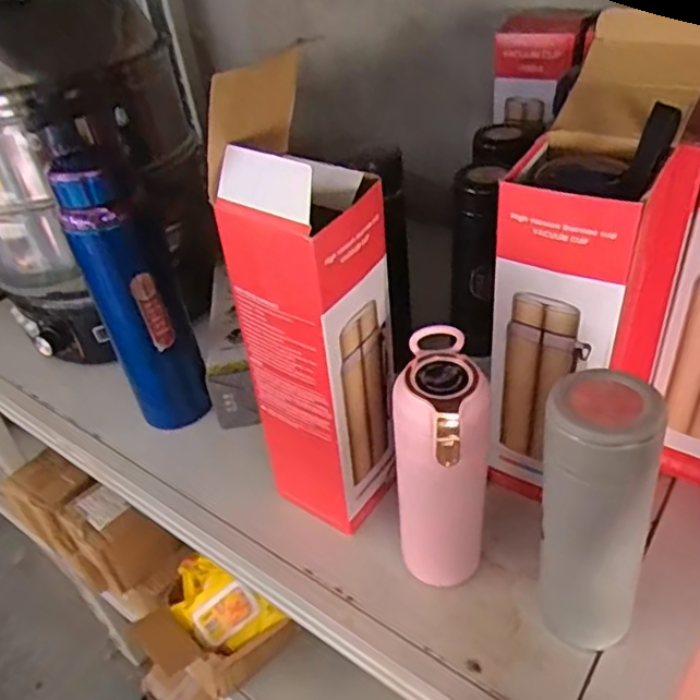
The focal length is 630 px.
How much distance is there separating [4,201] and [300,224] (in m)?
0.518

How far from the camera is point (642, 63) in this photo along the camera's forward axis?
1.455 feet

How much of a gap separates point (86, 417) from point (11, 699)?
1.223m

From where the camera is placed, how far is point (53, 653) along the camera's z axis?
168.8 centimetres

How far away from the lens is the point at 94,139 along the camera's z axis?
0.659 m

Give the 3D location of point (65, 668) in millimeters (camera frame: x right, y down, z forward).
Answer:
(-746, 838, 1648)

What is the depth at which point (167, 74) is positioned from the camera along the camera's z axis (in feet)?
2.323

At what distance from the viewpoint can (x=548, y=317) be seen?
43.8 cm

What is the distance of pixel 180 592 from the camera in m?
1.013

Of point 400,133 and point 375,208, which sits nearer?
point 375,208

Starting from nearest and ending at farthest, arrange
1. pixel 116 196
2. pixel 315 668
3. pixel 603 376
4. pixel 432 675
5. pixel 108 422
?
1. pixel 603 376
2. pixel 432 675
3. pixel 116 196
4. pixel 108 422
5. pixel 315 668

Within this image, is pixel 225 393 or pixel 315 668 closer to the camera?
pixel 225 393

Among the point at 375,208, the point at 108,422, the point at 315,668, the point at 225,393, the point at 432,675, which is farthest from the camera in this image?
the point at 315,668

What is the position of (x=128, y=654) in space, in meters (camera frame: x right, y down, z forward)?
(-0.543, 0.745, 1.534)

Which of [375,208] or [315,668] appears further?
[315,668]

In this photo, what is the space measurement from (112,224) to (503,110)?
45.7 centimetres

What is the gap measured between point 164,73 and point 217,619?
0.761 metres

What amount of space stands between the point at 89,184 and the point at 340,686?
810 mm

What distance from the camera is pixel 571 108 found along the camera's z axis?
17.95 inches

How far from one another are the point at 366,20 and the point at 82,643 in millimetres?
1640

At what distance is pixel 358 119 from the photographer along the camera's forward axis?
965 millimetres

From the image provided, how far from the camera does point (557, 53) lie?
2.171ft

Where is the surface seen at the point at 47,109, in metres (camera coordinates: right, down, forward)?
(-0.298, -0.237, 0.617)
